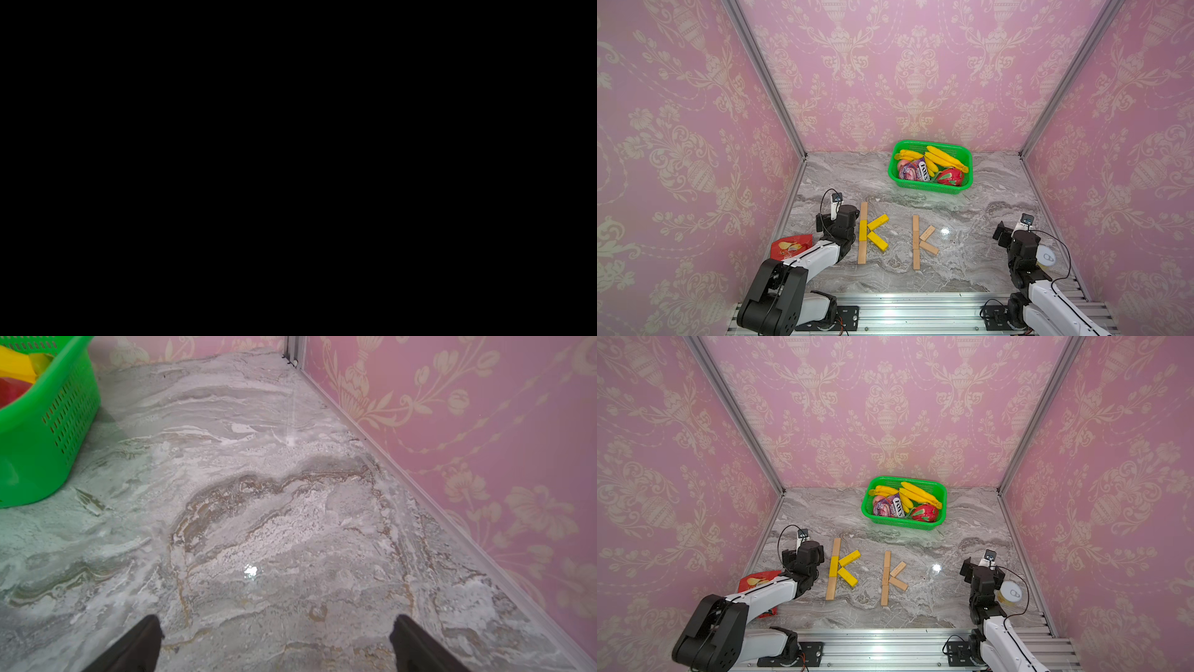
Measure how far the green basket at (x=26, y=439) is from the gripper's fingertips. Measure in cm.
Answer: 25.0
